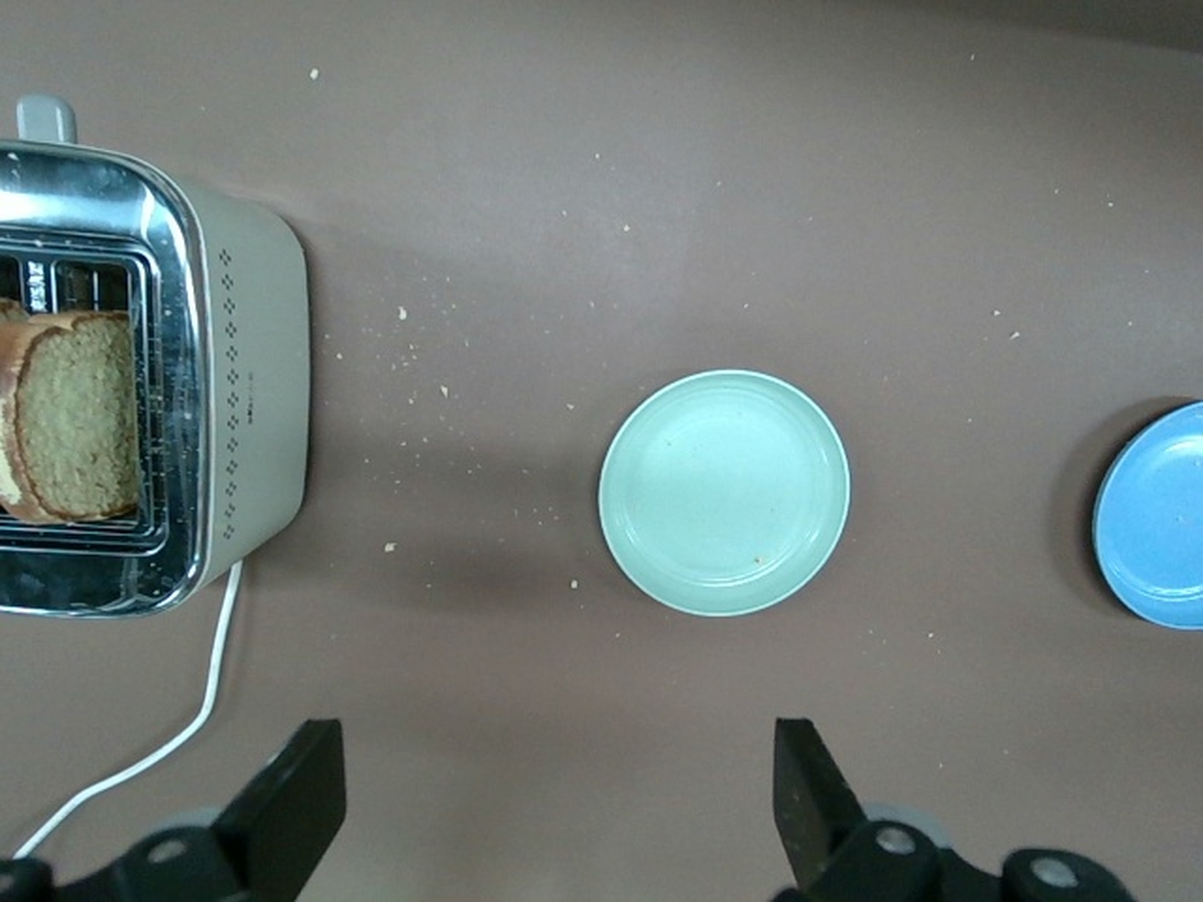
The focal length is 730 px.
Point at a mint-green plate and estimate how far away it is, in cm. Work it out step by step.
Pixel: (724, 493)
Opposite edges: (600, 493), (848, 493)
Size in the image = 848 - 600 = 248 px
Physical size: about 19.7 cm
Depth = focal length * physical size / size in the image = 730 * 19.7 / 248 = 58.0 cm
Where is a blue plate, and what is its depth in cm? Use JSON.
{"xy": [1151, 497], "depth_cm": 60.5}
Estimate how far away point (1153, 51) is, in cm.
54.6
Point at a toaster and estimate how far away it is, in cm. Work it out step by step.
Pixel: (102, 233)
Opposite edges: (155, 168), (155, 609)
Size in the image = 609 - 168 = 441 px
Physical size: about 23.4 cm
Depth = focal length * physical size / size in the image = 730 * 23.4 / 441 = 38.7 cm
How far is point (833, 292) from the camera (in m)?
0.566
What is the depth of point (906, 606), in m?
0.620
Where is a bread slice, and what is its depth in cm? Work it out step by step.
Pixel: (68, 403)
Opposite edges: (69, 314), (69, 521)
Size in the image = 521 - 314 = 207 px
Physical size: about 10.3 cm
Depth = focal length * physical size / size in the image = 730 * 10.3 / 207 = 36.3 cm
